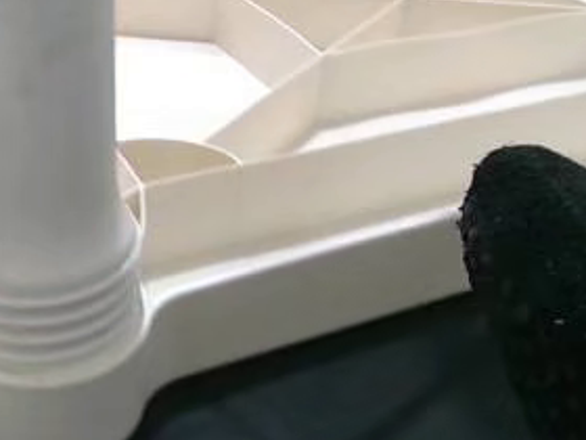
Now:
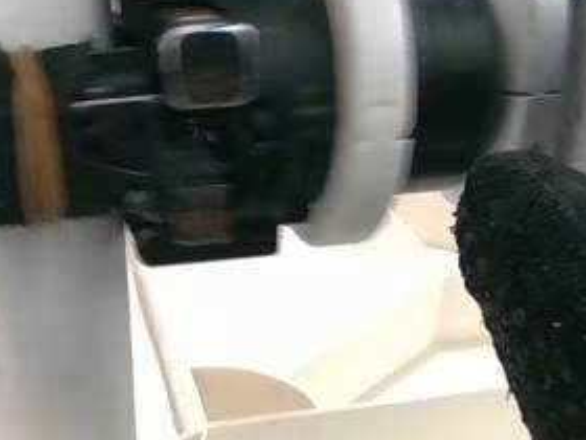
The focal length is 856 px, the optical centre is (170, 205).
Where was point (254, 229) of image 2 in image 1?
moved
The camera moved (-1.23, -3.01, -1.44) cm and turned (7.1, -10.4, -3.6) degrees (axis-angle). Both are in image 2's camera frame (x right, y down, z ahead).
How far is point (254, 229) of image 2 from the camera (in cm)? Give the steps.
Match in image 1: it moved, so can't triangulate
Estimated depth ≈ 15.3 cm
